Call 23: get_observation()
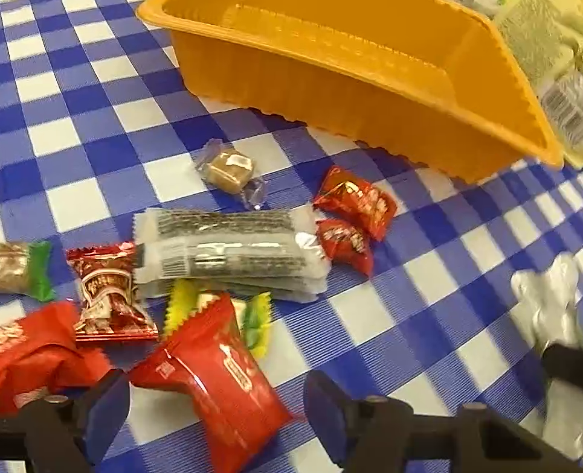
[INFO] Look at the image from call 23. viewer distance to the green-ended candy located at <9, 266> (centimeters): 17
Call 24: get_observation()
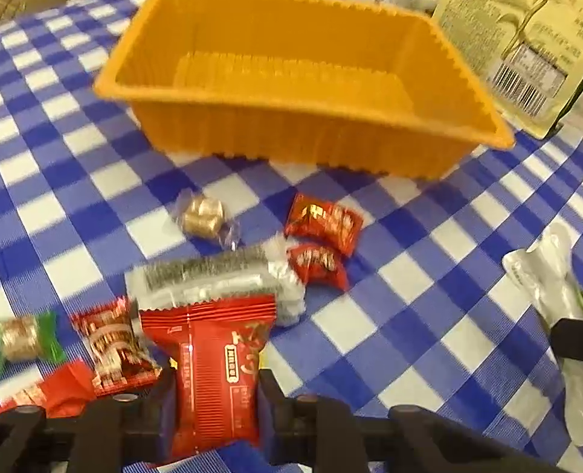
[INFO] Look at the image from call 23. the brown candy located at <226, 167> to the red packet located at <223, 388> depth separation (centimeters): 9
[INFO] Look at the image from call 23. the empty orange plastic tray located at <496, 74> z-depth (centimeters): 34
